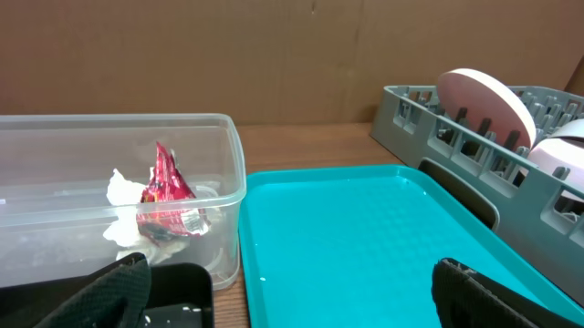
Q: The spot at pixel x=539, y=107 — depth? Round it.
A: The spot at pixel x=539, y=107 sits about 66 cm away.
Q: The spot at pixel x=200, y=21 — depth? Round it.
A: The spot at pixel x=200, y=21 sits about 50 cm away.
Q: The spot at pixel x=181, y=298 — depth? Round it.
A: The spot at pixel x=181, y=298 sits about 25 cm away.
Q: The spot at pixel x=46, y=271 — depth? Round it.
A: The spot at pixel x=46, y=271 sits about 22 cm away.
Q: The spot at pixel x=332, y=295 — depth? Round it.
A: The spot at pixel x=332, y=295 sits about 28 cm away.
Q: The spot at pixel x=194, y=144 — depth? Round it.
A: The spot at pixel x=194, y=144 sits about 37 cm away.
